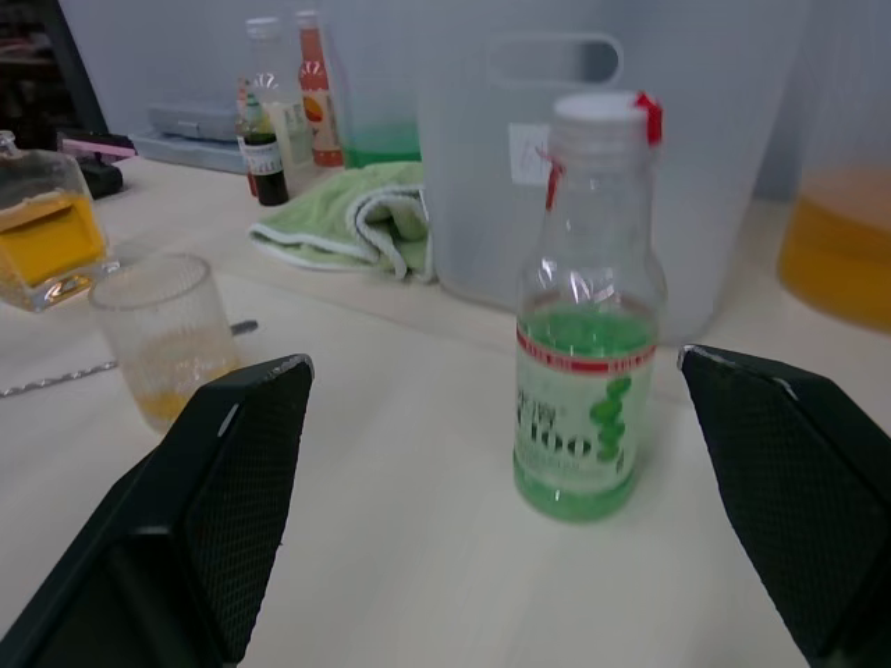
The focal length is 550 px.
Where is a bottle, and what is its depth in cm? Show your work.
Pixel: (592, 281)
Edges: (520, 301), (660, 310)
Size in pixels = √((660 - 520)² + (310 - 301)²) = 140 px
Actual size ≈ 5.6 cm
Depth = focal length · actual size / size in pixels = 550 · 5.6 / 140 = 22.0 cm
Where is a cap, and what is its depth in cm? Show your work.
Pixel: (610, 124)
Edges: (553, 125), (660, 125)
Size in pixels = 660 - 553 = 107 px
Actual size ≈ 3.7 cm
Depth = focal length · actual size / size in pixels = 550 · 3.7 / 107 = 19.0 cm
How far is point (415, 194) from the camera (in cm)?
47.7
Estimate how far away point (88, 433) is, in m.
0.344
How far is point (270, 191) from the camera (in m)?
0.665
